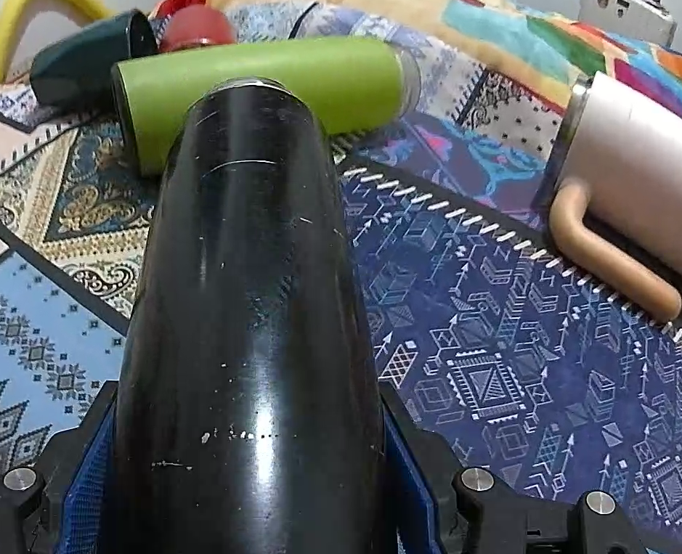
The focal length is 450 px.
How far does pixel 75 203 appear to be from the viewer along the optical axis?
206 millimetres

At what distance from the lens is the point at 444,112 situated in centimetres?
47.5

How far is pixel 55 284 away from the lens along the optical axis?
167mm

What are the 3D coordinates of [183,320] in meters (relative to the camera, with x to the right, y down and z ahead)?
(-0.031, 0.009, 0.085)

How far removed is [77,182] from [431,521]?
24.3cm

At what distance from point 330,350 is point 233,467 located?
32mm

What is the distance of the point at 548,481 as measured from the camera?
0.461ft

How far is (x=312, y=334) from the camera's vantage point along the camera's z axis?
0.295 feet

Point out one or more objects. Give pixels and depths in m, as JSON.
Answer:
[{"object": "black flask", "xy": [249, 351], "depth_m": 0.081}]

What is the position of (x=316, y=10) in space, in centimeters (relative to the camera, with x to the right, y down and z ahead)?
(-1.5, -33.1, 49.1)

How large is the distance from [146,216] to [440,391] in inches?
6.15

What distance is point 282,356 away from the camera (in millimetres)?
83

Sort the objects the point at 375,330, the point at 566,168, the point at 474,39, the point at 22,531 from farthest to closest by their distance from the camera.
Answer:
the point at 474,39 → the point at 566,168 → the point at 375,330 → the point at 22,531

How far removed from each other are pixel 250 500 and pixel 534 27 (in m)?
0.68

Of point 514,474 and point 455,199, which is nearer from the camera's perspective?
point 514,474

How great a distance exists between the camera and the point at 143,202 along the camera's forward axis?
0.693ft

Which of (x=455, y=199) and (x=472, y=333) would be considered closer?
(x=472, y=333)

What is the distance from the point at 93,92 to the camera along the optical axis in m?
0.26
